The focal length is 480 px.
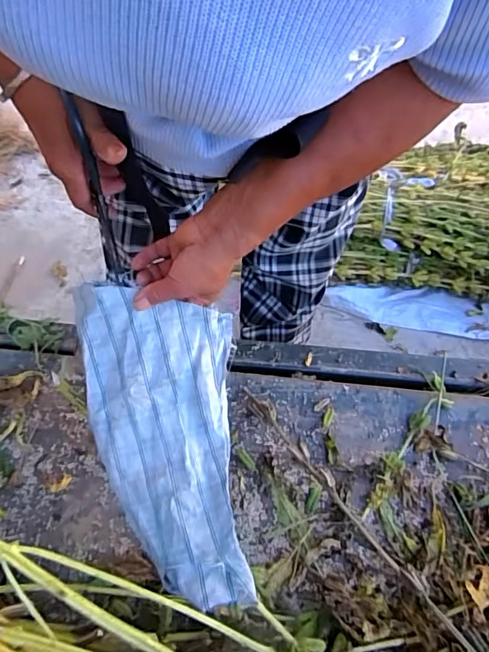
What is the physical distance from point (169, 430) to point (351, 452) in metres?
0.214

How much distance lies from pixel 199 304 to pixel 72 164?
0.550 feet

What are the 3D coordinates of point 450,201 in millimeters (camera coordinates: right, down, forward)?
(467, -282, 1080)

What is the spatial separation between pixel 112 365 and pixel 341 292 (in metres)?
0.839

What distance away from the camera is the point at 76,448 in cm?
53.6

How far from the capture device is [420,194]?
3.621ft

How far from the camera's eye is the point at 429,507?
514 mm

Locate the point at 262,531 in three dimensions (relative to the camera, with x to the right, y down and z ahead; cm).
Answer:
(1.9, 21.6, 50.1)

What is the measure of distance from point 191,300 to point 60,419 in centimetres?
22.5

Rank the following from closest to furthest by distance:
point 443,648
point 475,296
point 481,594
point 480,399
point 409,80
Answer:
1. point 409,80
2. point 443,648
3. point 481,594
4. point 480,399
5. point 475,296

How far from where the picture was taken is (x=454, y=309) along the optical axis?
4.027 ft

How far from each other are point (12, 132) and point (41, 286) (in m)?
0.477

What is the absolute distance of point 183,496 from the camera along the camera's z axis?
440 mm

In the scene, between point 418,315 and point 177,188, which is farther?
point 418,315

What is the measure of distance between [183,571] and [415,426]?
29.8 centimetres

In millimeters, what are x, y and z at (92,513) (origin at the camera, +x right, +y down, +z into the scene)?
(-161, 198, 504)

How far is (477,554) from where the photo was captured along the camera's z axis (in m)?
0.483

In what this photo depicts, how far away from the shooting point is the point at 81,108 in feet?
1.235

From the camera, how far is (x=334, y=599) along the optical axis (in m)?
0.439

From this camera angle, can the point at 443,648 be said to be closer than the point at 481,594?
Yes

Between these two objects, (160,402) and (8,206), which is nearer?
(160,402)

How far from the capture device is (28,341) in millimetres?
590

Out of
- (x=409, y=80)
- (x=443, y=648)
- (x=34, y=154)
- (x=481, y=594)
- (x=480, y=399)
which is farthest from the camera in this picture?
(x=34, y=154)
